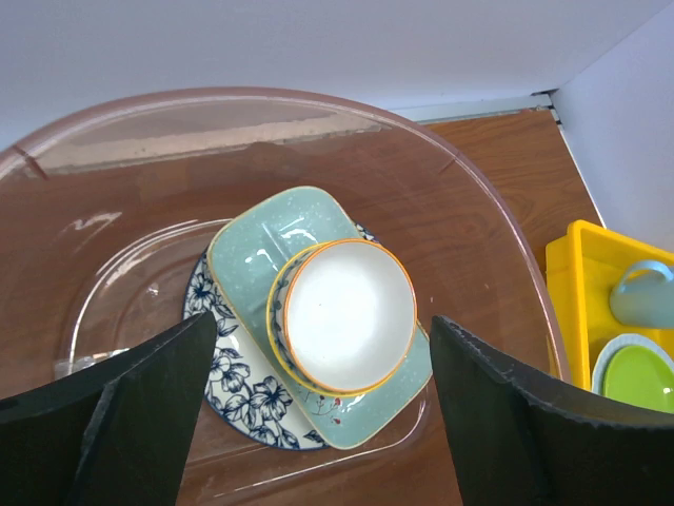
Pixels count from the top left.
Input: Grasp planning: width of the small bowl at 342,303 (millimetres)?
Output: 114
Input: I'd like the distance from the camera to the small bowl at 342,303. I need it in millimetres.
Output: 299
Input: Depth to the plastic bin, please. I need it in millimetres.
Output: 486
